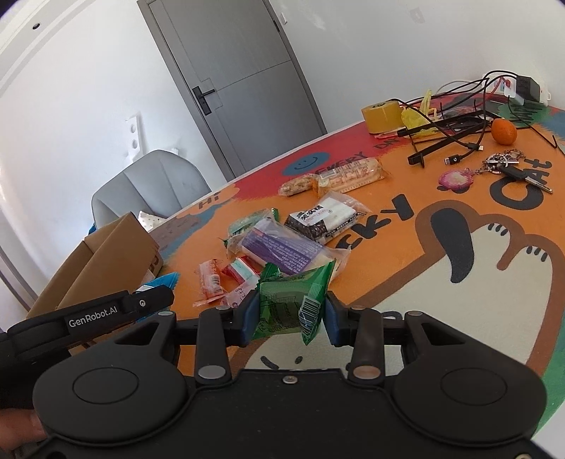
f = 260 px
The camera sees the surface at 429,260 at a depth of 19 cm.
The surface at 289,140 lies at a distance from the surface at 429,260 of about 188 cm.
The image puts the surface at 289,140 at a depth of 193 cm.
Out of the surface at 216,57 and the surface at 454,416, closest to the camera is the surface at 454,416.
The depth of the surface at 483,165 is 25 cm.
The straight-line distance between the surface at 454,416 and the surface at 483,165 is 32 cm.
